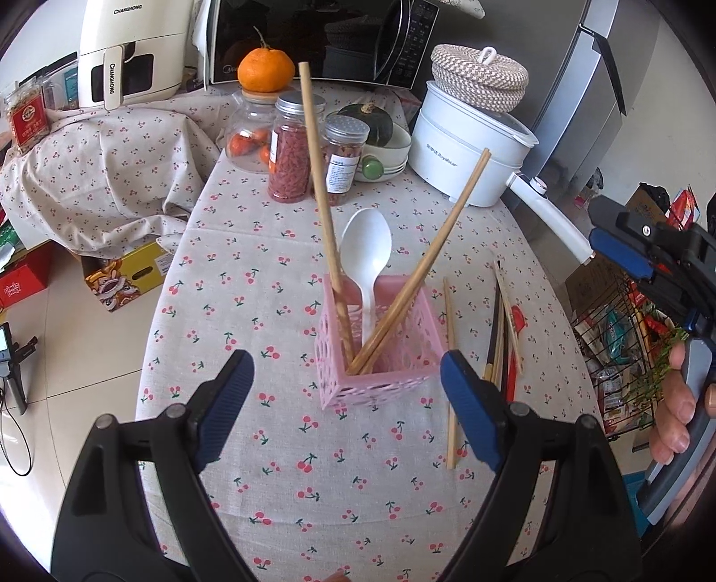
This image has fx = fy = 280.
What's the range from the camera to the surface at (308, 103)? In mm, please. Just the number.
107
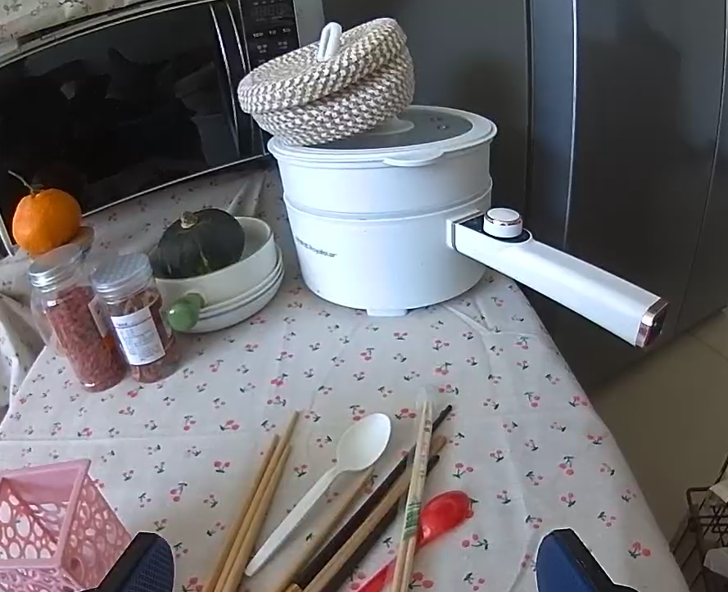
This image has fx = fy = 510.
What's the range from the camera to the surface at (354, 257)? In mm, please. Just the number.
490
